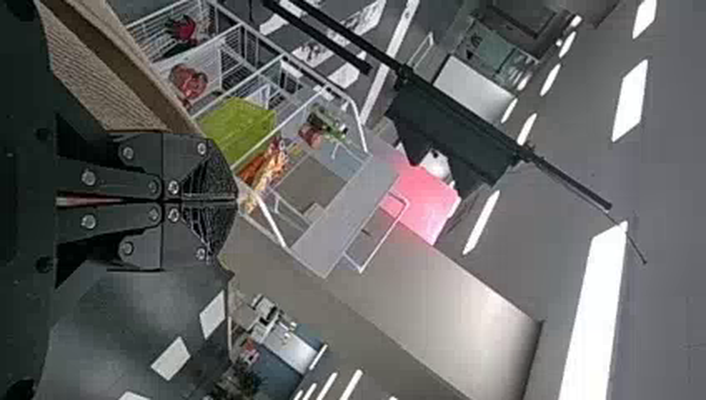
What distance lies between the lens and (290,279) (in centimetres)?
212.8

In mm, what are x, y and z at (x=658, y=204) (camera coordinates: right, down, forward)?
(1715, 33, 2048)

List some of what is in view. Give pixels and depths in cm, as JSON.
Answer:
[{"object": "ceiling", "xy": [675, 167], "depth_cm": 213.8}]

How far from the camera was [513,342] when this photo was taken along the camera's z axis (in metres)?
2.112

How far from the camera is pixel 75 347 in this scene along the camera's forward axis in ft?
10.411

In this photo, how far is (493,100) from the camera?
10716 millimetres

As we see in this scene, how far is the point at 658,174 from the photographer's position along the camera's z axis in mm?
2243

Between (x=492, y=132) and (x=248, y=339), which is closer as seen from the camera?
(x=492, y=132)

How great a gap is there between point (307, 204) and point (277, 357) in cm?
1183.6

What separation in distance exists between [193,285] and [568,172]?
15.521 ft

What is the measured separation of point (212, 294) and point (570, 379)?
5362 mm

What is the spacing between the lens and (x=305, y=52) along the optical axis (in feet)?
11.173

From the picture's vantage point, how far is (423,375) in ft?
6.549

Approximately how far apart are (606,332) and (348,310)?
49.13 inches

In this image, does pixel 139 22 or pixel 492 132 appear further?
pixel 492 132

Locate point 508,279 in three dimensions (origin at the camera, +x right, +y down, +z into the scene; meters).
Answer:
(1.332, 0.716, 3.197)

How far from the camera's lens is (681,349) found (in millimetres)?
1358

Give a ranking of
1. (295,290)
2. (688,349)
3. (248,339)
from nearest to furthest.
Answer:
(688,349) → (295,290) → (248,339)
